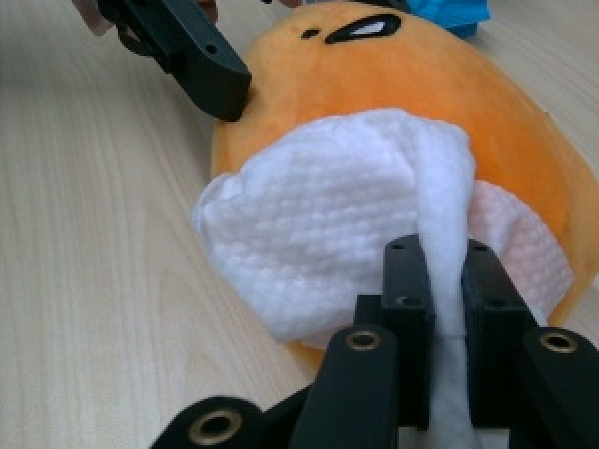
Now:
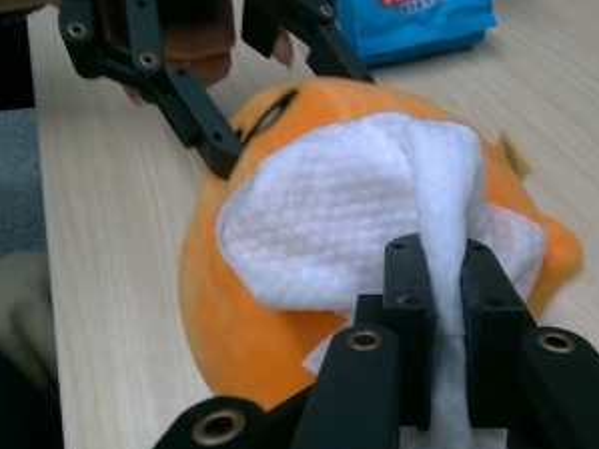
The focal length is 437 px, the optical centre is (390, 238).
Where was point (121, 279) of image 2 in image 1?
[65, 268]
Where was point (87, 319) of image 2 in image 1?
[20, 313]
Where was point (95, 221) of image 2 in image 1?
[39, 202]
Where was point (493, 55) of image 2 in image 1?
[483, 49]
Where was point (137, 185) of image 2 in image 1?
[91, 165]
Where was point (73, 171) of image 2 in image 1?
[17, 146]
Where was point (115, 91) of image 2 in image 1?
[73, 63]
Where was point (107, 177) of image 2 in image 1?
[57, 155]
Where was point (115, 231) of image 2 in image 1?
[62, 214]
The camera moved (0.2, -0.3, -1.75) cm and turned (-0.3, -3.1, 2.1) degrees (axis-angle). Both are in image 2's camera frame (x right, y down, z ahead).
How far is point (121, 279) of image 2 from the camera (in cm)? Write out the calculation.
Match in image 1: (65, 268)
Lens distortion: small
Without the rotation = (65, 268) rotated by (0.3, 3.1, -2.1) degrees = (102, 276)
Parallax in x = 102 - 121 = -19 px
Pixels from centre = 102 - 390 = -288 px
Depth = (focal length · move right - pixels from centre · move ahead) / parallax = (437 · 0.2 - (-288) · (-1.75)) / (-19) = (87.4 - 504) / (-19) = -416.6 / (-19) = 21.9 cm
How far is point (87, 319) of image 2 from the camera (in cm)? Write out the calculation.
Match in image 1: (20, 313)
Lens distortion: small
Without the rotation = (20, 313) rotated by (0.3, 3.1, -2.1) degrees = (62, 320)
Parallax in x = 62 - 87 = -25 px
Pixels from centre = 62 - 390 = -328 px
Depth = (focal length · move right - pixels from centre · move ahead) / parallax = (437 · 0.2 - (-328) · (-1.75)) / (-25) = (87.4 - 574) / (-25) = -486.6 / (-25) = 19.5 cm
